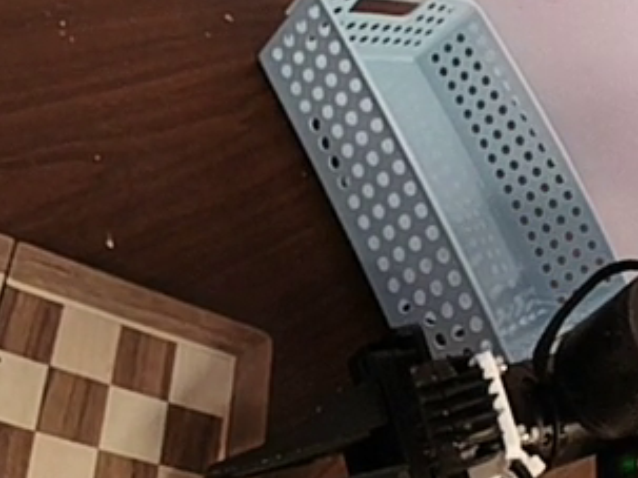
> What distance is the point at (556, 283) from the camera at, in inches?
22.7 inches
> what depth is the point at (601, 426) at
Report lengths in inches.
11.2 inches
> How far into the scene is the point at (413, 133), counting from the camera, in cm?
57.8 centimetres
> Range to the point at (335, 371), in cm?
42.2 centimetres
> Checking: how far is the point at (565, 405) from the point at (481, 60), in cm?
37.7 centimetres
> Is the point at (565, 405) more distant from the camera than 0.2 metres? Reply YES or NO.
YES
